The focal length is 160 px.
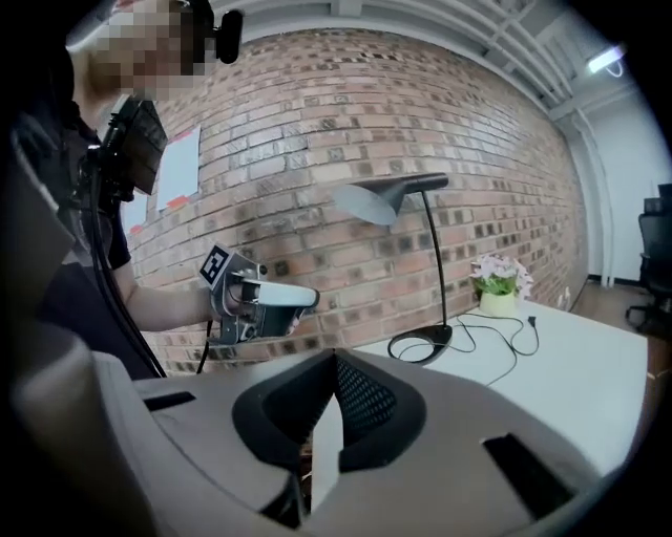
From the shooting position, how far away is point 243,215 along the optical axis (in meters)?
0.410

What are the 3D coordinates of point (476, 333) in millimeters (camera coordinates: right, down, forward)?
(422, 197, 356)

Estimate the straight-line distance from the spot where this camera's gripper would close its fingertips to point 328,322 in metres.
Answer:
0.365

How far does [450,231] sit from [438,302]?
24.5 cm

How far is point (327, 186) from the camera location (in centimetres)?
41.8

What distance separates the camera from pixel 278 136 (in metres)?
0.395

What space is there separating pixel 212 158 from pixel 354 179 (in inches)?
18.61

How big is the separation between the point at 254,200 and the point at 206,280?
30.3 centimetres

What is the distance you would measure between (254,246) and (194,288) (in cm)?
26.3

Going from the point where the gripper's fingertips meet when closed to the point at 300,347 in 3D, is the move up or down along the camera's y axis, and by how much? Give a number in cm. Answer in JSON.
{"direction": "down", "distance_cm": 19.9}

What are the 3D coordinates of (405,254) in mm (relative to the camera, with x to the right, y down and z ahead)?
(215, -37, 451)

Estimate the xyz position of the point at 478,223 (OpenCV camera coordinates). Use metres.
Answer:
(0.538, -0.161, 0.460)

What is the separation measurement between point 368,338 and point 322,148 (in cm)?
59.8

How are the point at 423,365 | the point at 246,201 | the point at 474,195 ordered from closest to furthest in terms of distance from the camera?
1. the point at 423,365
2. the point at 246,201
3. the point at 474,195

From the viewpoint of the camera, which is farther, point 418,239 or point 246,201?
point 418,239

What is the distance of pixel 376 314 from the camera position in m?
0.462

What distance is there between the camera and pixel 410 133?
1.364 ft

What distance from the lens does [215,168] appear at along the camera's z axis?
389 mm

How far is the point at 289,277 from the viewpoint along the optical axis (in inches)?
17.10

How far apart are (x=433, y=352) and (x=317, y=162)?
608 mm

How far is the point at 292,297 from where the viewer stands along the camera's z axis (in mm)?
197

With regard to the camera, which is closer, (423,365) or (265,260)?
(423,365)

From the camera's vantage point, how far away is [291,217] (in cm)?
42.0

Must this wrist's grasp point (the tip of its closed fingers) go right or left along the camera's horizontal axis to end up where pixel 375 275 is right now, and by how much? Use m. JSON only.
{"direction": "right", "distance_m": 0.126}

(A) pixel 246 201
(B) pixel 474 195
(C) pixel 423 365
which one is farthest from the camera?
(B) pixel 474 195

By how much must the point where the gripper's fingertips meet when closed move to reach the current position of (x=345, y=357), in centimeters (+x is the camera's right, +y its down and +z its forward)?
(1.5, 0.6, -1.1)
